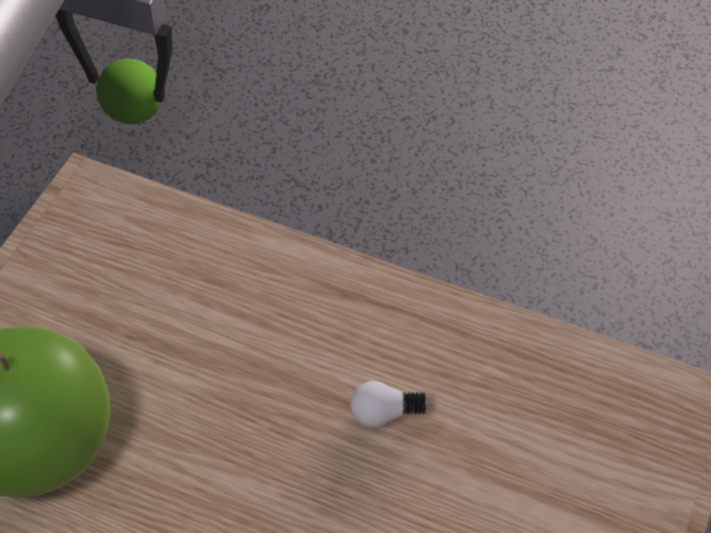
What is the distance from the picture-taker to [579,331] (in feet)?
2.125

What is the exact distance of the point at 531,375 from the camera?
0.631 meters

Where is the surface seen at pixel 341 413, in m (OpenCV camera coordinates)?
(-0.007, 0.073, 0.616)

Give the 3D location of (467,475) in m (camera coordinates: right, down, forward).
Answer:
(0.053, 0.100, 0.596)

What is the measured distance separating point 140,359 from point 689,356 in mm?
952

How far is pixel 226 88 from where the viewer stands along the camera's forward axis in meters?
1.699

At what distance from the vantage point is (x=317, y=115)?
1670 millimetres

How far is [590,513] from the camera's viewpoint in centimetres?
58.5

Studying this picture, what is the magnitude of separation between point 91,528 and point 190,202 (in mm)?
200

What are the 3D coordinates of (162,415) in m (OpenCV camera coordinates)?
(-0.095, 0.073, 0.614)

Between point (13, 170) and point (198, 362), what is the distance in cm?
105.0

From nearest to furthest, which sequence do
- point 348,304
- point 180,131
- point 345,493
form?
point 345,493, point 348,304, point 180,131

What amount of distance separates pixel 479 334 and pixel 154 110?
0.901m

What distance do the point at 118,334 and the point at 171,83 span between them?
1.107 m

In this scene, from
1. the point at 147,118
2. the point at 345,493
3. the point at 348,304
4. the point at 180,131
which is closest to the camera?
the point at 345,493

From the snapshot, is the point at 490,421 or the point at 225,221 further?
the point at 225,221

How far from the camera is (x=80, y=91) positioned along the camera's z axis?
66.62 inches

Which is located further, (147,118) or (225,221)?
(147,118)

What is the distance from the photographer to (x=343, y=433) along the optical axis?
609 mm

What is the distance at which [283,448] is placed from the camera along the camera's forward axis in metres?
0.604

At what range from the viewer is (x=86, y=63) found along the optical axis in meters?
1.443

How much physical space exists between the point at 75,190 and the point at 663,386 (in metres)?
0.338
